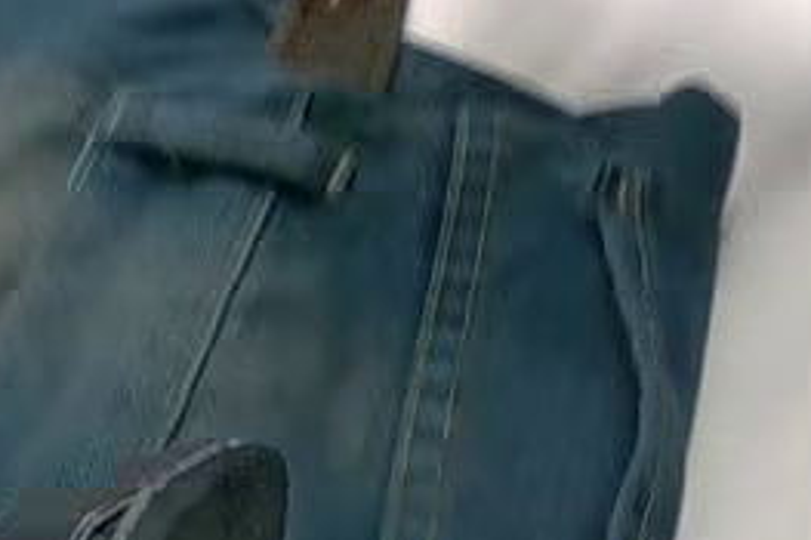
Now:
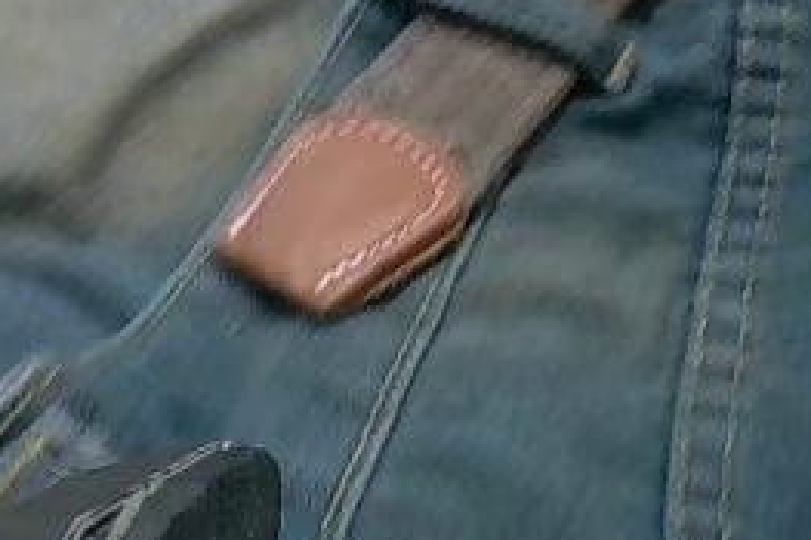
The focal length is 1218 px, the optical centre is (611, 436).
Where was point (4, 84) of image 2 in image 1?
out of view
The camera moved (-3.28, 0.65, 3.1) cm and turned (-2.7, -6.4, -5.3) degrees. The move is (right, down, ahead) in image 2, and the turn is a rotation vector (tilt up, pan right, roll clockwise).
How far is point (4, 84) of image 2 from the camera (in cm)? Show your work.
In image 1: out of view, so can't triangulate
Depth by eye ~ 24.8 cm
